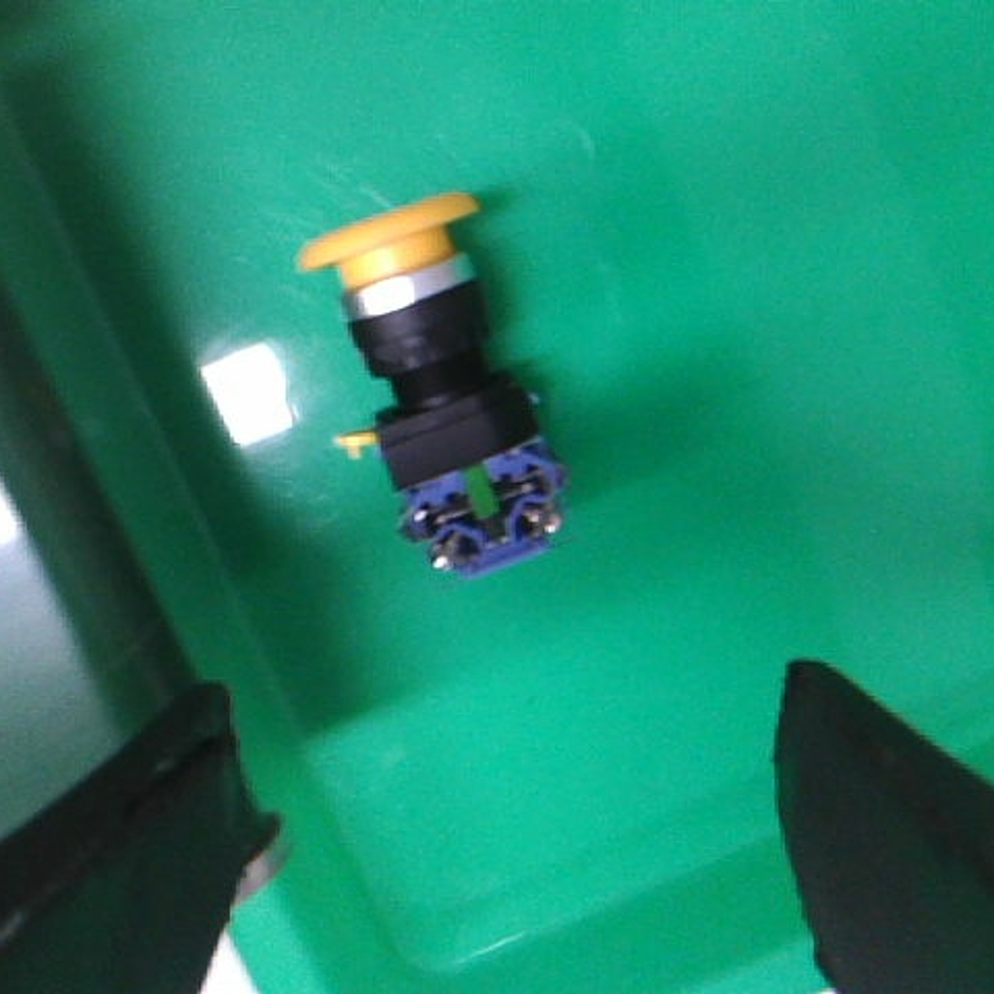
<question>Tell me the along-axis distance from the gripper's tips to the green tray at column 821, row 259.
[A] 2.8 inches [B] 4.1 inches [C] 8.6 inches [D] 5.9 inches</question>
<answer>D</answer>
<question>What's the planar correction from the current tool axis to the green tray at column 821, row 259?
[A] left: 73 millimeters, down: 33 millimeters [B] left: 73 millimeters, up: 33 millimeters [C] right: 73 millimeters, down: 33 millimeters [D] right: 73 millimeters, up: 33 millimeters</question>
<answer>D</answer>
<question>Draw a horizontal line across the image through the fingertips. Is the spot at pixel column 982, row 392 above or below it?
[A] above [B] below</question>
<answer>A</answer>
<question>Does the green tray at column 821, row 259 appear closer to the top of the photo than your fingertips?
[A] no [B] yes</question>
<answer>B</answer>
